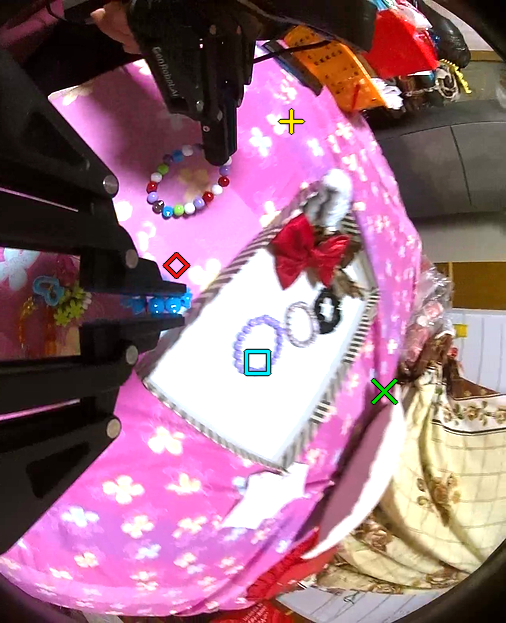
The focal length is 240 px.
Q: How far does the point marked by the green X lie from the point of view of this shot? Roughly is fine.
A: ~0.52 metres.
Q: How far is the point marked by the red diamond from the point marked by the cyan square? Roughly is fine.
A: ~0.13 metres.
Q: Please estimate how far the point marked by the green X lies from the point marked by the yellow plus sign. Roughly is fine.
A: ~0.65 metres.
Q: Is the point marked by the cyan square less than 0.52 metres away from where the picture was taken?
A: Yes.
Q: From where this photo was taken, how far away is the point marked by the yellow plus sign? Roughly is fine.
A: ~0.29 metres.
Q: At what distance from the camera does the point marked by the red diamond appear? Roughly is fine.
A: ~0.20 metres.
